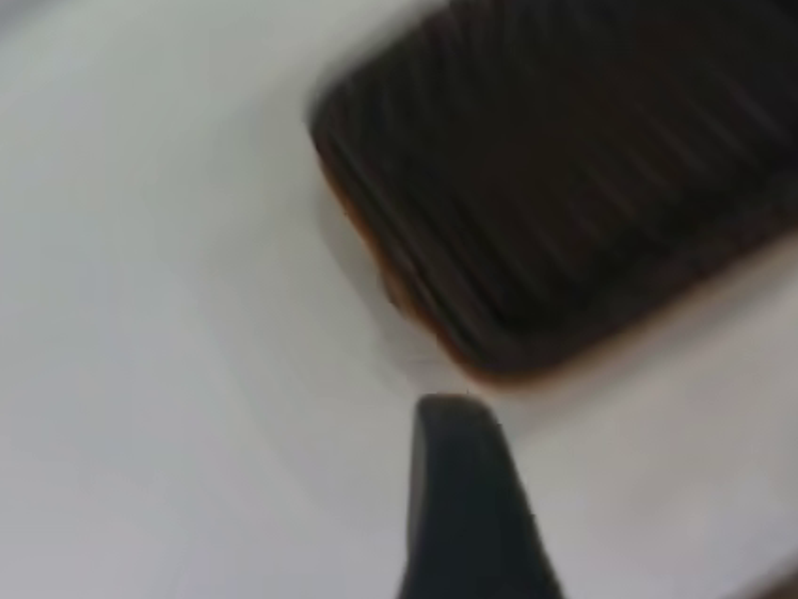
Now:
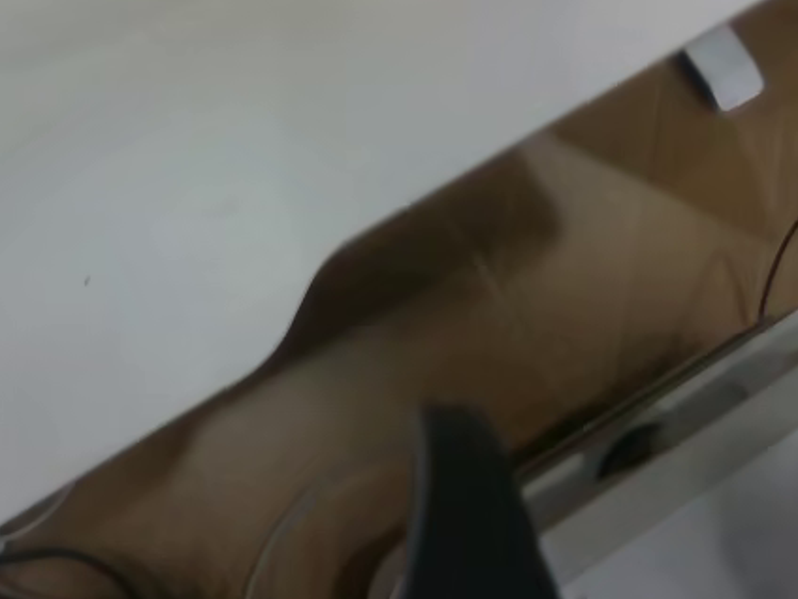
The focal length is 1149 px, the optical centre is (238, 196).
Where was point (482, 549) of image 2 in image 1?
on the gripper
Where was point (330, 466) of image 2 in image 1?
out of view
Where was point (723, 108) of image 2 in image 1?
out of view
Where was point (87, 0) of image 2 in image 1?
hidden
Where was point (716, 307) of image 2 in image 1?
out of view
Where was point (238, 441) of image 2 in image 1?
out of view
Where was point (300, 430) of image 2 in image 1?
out of view
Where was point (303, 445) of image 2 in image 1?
out of view
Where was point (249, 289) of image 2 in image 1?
out of view
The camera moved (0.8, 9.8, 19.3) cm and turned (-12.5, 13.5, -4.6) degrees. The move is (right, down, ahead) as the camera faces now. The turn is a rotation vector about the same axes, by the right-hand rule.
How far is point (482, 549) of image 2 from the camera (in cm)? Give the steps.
In image 1: it moves with the camera, so can't triangulate
Estimated depth ≈ 9.3 cm
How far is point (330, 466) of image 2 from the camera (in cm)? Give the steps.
In image 1: out of view, so can't triangulate
Estimated depth ≈ 123.9 cm
